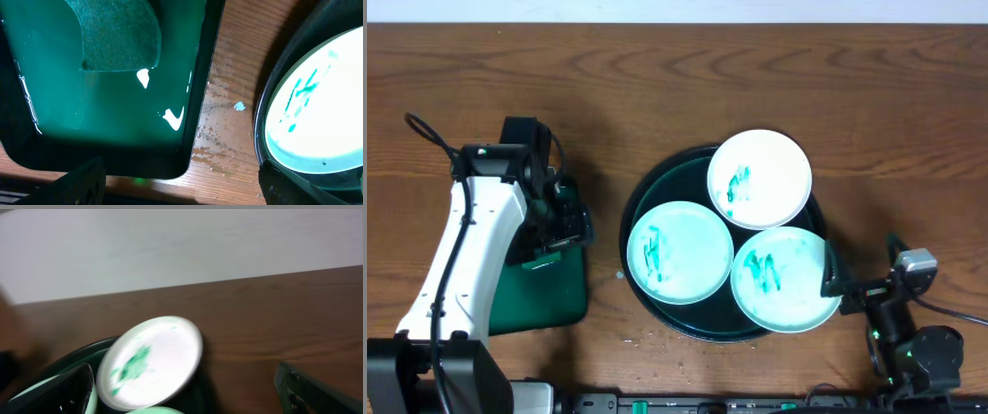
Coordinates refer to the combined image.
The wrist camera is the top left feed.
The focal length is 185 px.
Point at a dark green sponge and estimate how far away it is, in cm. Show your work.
Position in the image: (116, 34)
Endpoints: (82, 35), (161, 35)
Size in the image = 161 - 82 = 79 px
Physical size ≈ 6.3 cm
Depth = focal length · physical size / size in the image = 185 · 6.3 / 79 = 14.8 cm
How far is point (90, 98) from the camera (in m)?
0.200
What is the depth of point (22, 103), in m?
0.192
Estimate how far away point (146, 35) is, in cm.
14.9
